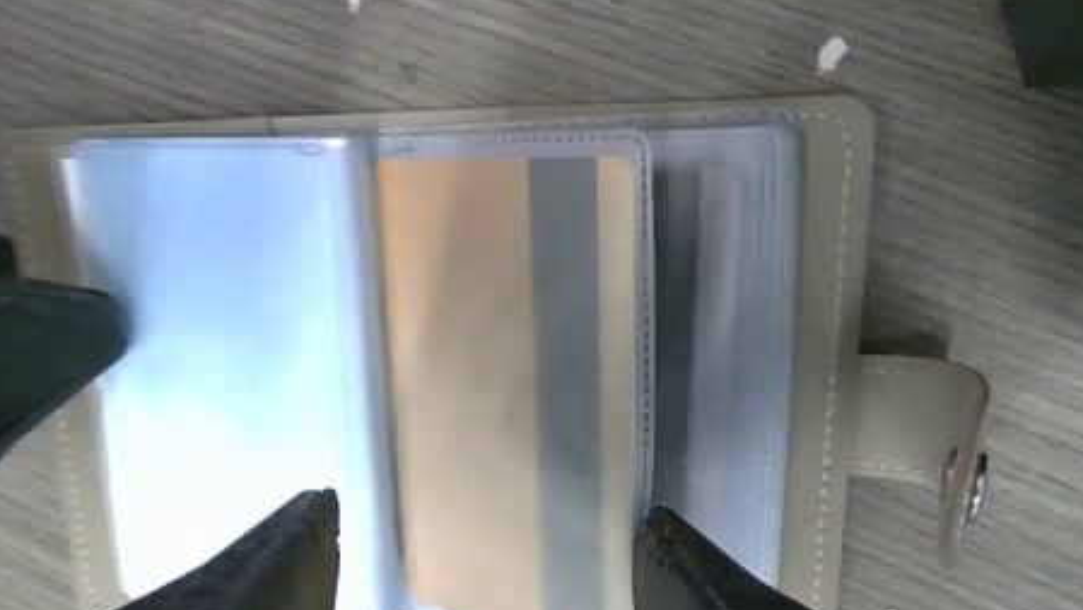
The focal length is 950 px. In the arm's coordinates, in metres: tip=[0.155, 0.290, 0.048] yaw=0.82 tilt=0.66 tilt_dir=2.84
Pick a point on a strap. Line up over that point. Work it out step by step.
Strap: at (920, 406)
Where the gripper would land: (508, 494)
Gap right in the picture ≈ 0.065 m
Gap up in the picture ≈ 0.017 m
Picture right, in the arm's axes = (cos(yaw), sin(yaw)) = (cos(0.82), sin(0.82)) = (0.682, 0.731)
Picture up, in the arm's axes = (-sin(yaw), cos(yaw)) = (-0.731, 0.682)
Move = gap right * picture right + gap up * picture up = 0.065 * (0.682, 0.731) + 0.017 * (-0.731, 0.682) = (0.032, 0.059) m
Target = tip + move = (0.155, 0.290) + (0.032, 0.059) = (0.187, 0.349) m
Length of the move = sqrt(0.032^2 + 0.059^2) = 0.067 m
Already lined up (within 0.02 m)? 0.067 >= 0.02, so no
